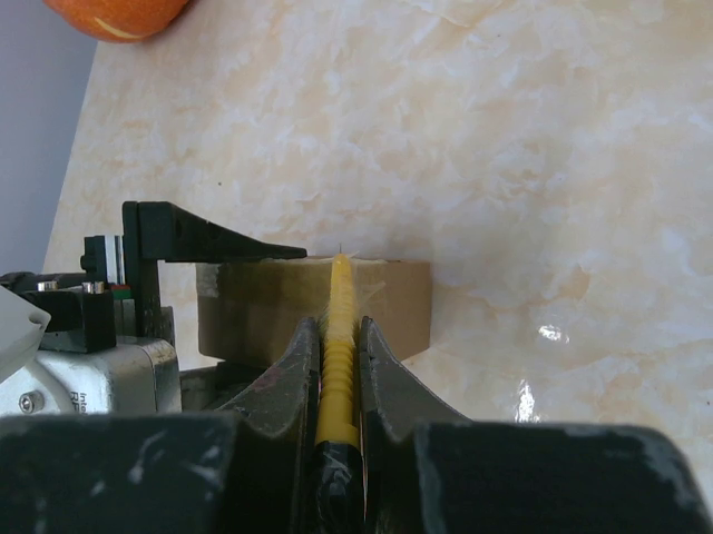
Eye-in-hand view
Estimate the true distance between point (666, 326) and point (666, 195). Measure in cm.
7.2 cm.
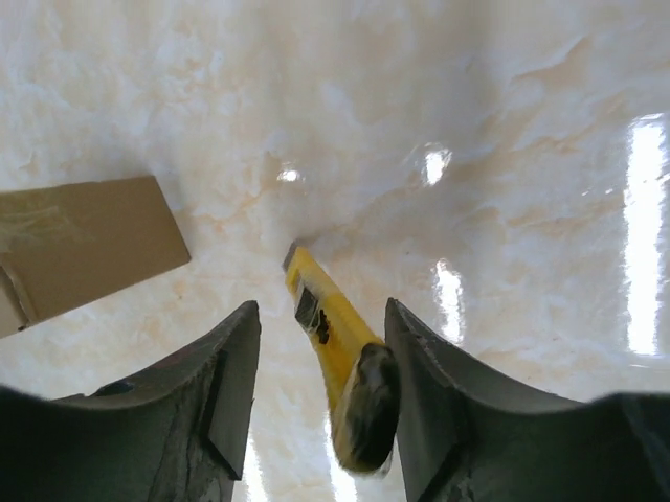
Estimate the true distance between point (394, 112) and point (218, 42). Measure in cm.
10.4 cm.
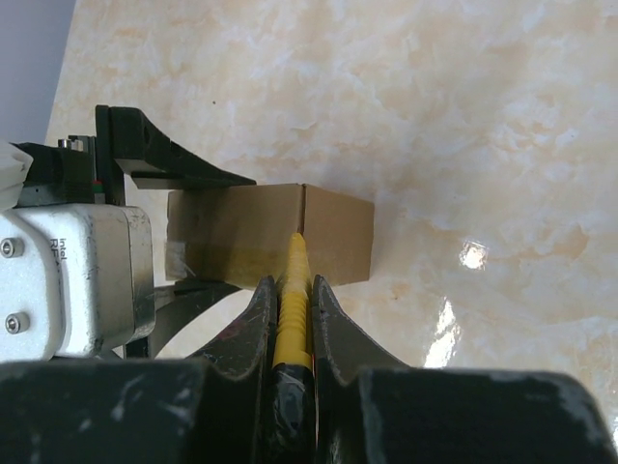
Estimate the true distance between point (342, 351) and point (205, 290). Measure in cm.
15.1 cm.
